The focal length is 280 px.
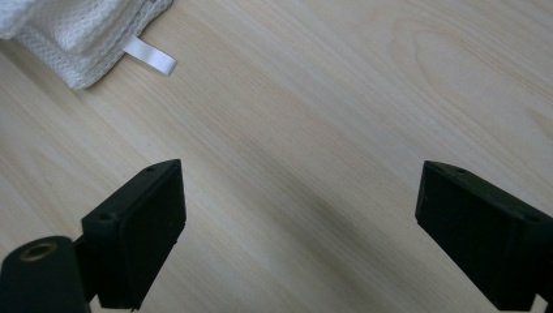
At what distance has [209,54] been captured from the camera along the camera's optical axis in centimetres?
16.7

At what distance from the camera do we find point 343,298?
14.4cm

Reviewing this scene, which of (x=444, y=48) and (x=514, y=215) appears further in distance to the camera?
(x=444, y=48)

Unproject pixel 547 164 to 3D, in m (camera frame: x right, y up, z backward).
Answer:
(0.137, -0.004, -0.142)

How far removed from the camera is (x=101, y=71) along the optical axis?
166 mm

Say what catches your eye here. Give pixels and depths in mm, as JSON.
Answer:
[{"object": "small white fabric tag", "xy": [151, 56], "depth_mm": 168}]

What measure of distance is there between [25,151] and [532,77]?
0.952 ft

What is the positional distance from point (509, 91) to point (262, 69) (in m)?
0.132

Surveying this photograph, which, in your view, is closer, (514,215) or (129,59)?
(514,215)

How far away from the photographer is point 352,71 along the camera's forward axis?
0.157 m

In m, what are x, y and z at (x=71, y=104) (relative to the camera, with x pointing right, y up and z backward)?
(-0.125, 0.031, -0.172)

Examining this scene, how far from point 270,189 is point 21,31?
0.176m

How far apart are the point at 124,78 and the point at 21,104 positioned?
0.226 feet

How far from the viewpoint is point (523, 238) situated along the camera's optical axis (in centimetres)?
6.0

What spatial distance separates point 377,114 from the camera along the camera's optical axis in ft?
0.503

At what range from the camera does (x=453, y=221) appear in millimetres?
79

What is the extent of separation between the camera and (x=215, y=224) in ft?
0.508
